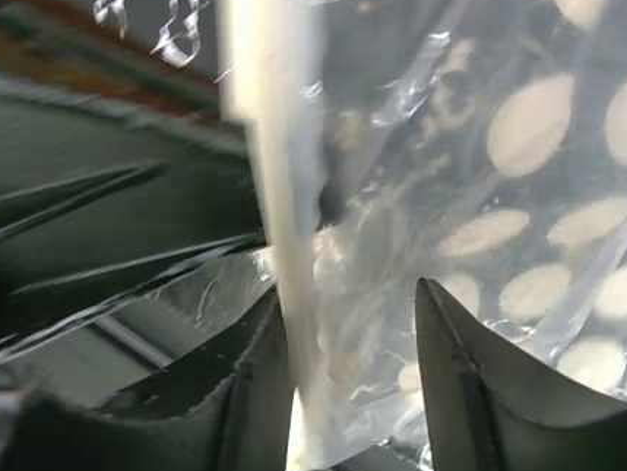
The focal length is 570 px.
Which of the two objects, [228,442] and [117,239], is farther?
[117,239]

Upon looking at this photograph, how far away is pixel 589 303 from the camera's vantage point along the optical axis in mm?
255

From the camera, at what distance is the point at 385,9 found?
27.5 cm

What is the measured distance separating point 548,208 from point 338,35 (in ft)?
0.44

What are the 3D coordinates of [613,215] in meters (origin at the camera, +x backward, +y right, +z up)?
(-0.249, 0.136, 0.009)

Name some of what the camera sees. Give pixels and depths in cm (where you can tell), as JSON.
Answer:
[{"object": "whitish zipper", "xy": [268, 81]}, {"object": "zip-top bag", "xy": [592, 125], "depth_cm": 24.7}]

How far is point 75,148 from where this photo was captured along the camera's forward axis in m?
0.10

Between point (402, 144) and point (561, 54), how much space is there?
83 millimetres

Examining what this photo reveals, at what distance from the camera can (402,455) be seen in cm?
29.4

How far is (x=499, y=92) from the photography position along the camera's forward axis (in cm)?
25.9

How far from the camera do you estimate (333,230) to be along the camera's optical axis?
297mm

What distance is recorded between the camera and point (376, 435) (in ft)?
0.96

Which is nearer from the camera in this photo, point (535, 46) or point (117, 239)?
point (117, 239)

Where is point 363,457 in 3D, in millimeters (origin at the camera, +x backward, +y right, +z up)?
(-303, 26, -116)

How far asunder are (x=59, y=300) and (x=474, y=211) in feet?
0.65

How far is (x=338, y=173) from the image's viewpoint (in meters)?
0.29

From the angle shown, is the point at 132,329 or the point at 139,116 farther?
the point at 132,329

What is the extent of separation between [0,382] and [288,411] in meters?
0.33
